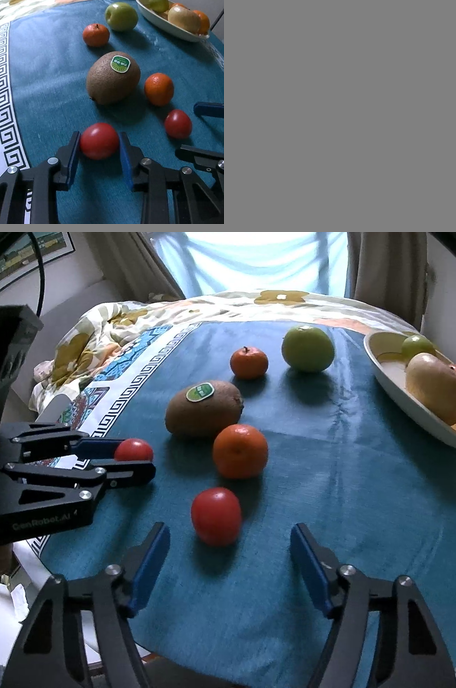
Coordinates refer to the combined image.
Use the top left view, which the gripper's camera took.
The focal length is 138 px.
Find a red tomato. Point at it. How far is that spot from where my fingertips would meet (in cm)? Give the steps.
Where the fingertips would meet: pixel (99, 135), depth ≈ 13.1 cm
Red tomato: pixel (100, 141), depth ≈ 10.3 cm
Ahead = object depth - fingertip depth = 10.3 - 13.1 = -2.8 cm
Right of the fingertips ≈ 0.0 cm
Down from the fingertips ≈ -0.3 cm
Total distance = √(ahead² + right² + down²) = √((-2.8)² + 0.0² + (-0.3)²) = 2.8 cm
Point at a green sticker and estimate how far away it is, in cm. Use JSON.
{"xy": [120, 64], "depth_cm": 12.6}
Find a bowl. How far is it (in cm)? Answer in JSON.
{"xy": [163, 25], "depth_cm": 21.1}
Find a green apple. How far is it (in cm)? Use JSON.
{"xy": [121, 16], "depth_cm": 17.8}
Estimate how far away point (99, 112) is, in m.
0.142
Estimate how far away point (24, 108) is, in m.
0.135
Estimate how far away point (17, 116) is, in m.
0.129
